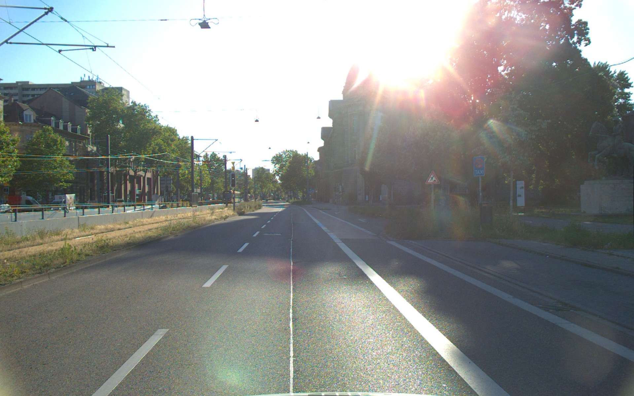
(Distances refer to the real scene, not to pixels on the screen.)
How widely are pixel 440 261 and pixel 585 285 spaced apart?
417 cm

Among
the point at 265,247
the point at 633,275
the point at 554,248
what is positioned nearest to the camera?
the point at 633,275

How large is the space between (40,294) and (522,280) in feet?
27.1

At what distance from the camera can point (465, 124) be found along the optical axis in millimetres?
47992

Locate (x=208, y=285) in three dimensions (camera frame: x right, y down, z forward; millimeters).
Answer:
(-1960, 1504, 9221)

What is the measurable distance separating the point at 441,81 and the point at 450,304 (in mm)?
40034

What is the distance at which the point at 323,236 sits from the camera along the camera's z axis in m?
20.7

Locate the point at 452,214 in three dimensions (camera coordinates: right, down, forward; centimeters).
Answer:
(571, 80, 2336)

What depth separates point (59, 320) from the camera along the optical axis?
21.7 feet

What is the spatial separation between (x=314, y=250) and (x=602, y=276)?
768cm

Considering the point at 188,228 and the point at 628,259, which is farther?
the point at 188,228

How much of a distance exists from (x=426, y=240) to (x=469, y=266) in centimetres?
616

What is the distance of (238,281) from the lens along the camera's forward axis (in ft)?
31.6

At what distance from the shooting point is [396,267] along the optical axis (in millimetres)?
11697

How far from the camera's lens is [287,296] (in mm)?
8302

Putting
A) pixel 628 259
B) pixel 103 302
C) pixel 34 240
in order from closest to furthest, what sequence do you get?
pixel 103 302, pixel 628 259, pixel 34 240

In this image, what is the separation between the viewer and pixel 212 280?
9.73 m

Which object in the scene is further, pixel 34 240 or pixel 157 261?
pixel 34 240

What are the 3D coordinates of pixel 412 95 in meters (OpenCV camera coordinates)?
(8.54, -8.97, 50.28)

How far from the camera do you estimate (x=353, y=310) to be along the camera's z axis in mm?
7291

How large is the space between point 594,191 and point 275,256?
70.2ft

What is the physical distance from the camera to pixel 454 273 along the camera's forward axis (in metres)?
10.9

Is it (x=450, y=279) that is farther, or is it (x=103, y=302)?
(x=450, y=279)
